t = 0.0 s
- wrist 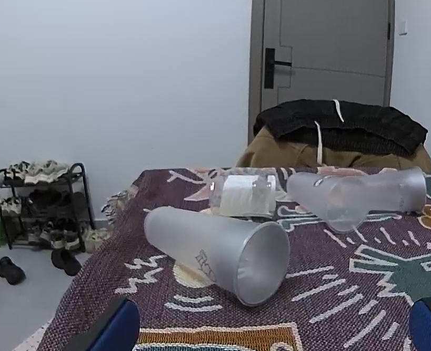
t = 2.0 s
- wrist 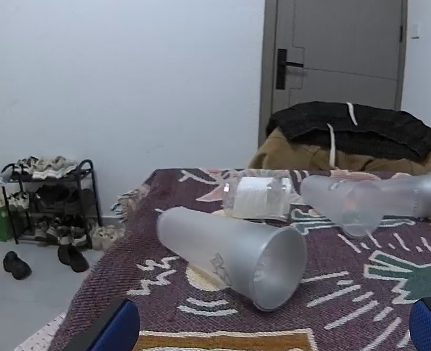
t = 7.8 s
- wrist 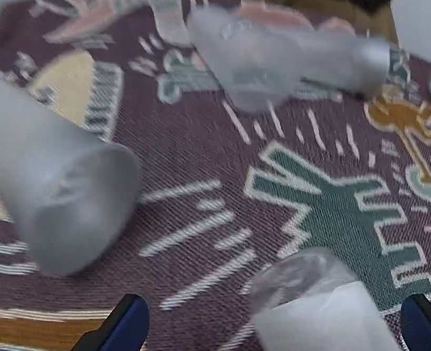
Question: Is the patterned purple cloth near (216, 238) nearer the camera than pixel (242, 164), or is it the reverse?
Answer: patterned purple cloth near (216, 238)

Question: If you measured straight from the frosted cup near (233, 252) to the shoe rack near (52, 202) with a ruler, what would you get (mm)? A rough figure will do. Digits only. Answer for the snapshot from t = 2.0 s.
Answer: 1818

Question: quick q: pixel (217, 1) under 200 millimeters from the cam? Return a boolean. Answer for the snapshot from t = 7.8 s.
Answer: False

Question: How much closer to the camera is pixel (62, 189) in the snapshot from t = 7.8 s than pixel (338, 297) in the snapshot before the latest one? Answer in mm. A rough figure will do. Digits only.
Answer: 166

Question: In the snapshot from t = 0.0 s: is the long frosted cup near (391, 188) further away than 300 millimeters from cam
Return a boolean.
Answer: True

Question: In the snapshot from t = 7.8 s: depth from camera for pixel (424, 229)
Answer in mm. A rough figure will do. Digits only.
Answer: 266

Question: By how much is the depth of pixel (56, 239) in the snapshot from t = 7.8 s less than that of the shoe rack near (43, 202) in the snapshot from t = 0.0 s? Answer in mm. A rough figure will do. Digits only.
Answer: 1636

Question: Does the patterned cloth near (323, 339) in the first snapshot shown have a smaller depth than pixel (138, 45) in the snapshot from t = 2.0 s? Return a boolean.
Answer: True

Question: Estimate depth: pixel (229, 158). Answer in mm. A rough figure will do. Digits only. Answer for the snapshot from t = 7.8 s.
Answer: 277

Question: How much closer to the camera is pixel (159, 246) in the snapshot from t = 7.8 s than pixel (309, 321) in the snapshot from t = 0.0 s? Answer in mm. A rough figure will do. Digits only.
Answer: 63

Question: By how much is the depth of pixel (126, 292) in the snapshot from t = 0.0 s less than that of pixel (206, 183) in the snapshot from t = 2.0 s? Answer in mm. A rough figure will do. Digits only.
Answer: 294

